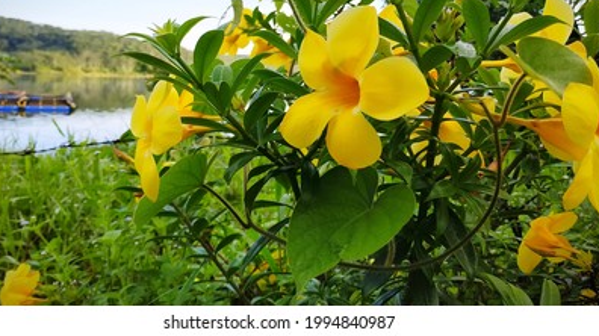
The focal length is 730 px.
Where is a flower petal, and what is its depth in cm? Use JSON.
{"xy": [353, 40], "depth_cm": 37.0}
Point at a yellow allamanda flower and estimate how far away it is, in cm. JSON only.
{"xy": [350, 90], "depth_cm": 39.0}
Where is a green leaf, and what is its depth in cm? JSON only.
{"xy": [344, 221], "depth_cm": 41.5}
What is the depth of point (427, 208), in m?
0.463
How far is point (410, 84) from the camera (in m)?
0.354
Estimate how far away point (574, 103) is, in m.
0.354
